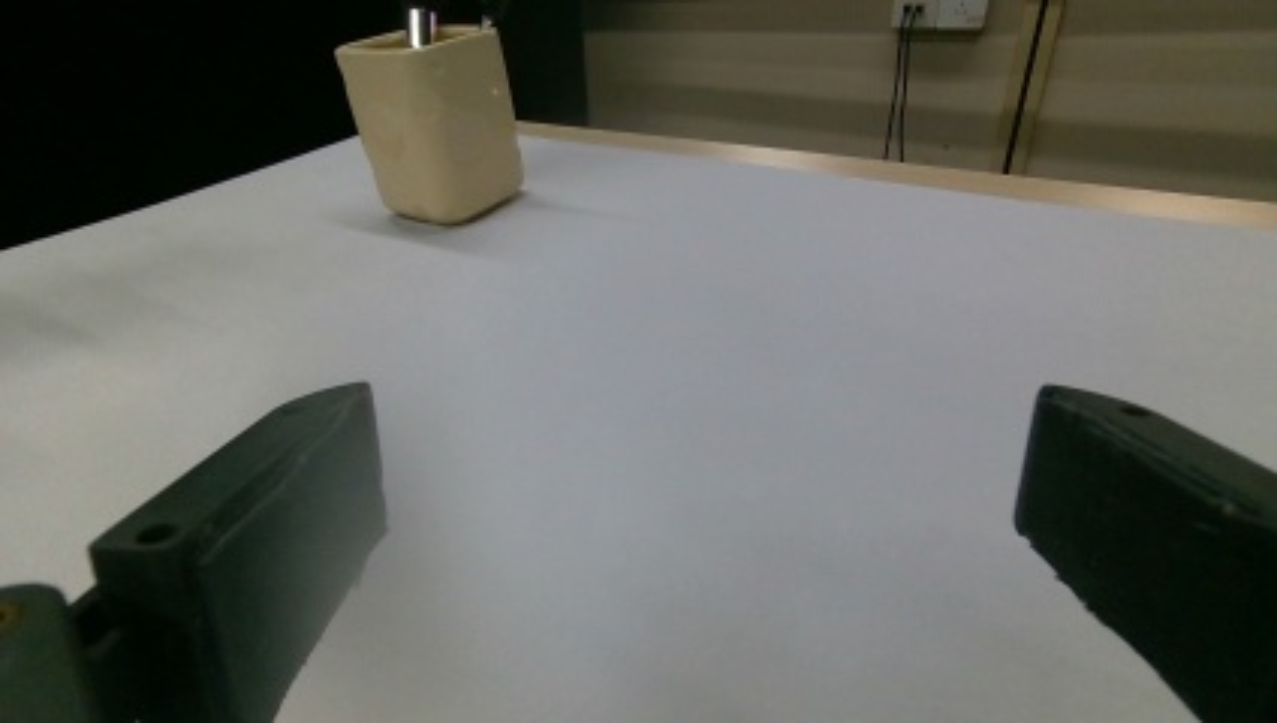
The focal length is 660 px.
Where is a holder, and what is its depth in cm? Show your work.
Location: (435, 125)
Endpoints: (418, 50), (460, 220)
Apparent size = √((460 − 418)² + (220 − 50)²) = 175 px
True size ≈ 10.1 cm
Distance from the camera = focal length × true size / apparent size = 660 × 10.1 / 175 = 38.1 cm
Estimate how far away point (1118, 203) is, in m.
0.41
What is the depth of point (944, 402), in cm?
24.1
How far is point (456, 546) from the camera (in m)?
0.21
